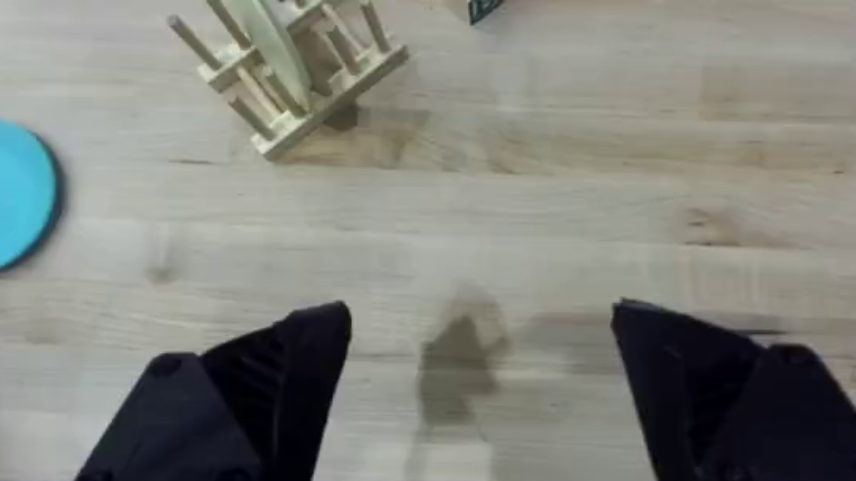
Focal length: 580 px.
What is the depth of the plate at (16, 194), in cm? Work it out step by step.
Actual size ≈ 10.3 cm
Edges: (16, 125), (16, 265)
Apparent size = 265 − 125 = 140 px
Depth = focal length × actual size / apparent size = 580 × 10.3 / 140 = 42.7 cm
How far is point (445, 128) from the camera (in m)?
0.416
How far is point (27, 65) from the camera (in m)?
0.434
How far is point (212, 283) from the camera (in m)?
0.404
